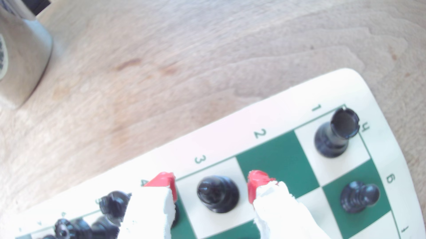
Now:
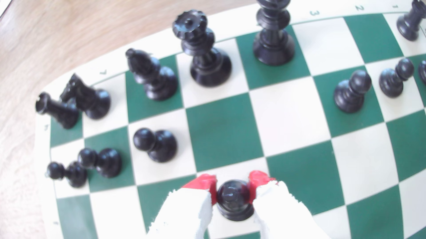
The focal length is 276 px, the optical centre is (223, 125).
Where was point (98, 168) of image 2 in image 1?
out of view
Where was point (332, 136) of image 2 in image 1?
out of view
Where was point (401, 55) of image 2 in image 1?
[316, 185]
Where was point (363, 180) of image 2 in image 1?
out of view
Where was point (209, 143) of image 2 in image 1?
out of view
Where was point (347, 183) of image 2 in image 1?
out of view
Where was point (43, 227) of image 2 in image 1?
out of view
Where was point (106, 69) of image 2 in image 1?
[41, 220]
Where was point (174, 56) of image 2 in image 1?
[82, 217]
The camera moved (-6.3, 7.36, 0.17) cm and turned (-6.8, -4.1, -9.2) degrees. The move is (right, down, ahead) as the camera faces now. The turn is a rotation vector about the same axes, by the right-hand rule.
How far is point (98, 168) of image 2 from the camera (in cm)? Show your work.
Same point in image 1: out of view, so can't triangulate
Depth ≈ 14.5 cm
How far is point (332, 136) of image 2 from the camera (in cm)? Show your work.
Same point in image 1: out of view, so can't triangulate
Depth ≈ 13.8 cm
